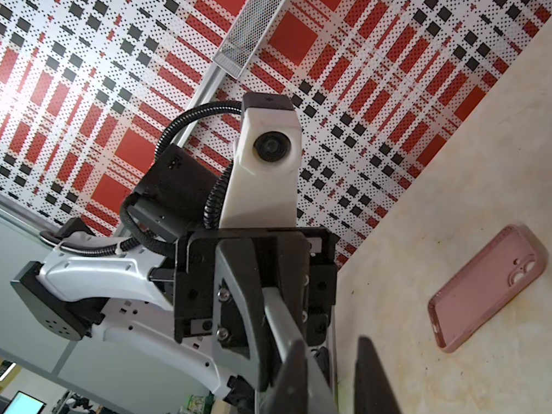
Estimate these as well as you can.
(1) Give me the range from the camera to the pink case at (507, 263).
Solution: 40.9 centimetres
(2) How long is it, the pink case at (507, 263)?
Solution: 15.5 centimetres
